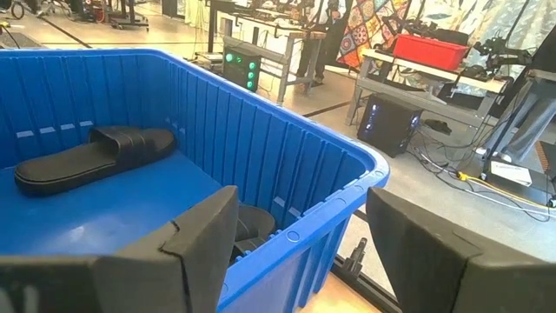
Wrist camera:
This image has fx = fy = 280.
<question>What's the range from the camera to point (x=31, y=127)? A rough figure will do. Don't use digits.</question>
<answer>Fifty centimetres.</answer>
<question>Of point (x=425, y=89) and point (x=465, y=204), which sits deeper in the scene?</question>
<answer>Point (x=425, y=89).</answer>
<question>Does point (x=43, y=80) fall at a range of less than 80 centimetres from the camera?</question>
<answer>Yes.</answer>
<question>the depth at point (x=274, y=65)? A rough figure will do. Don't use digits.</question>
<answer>Three hundred seventy-one centimetres.</answer>
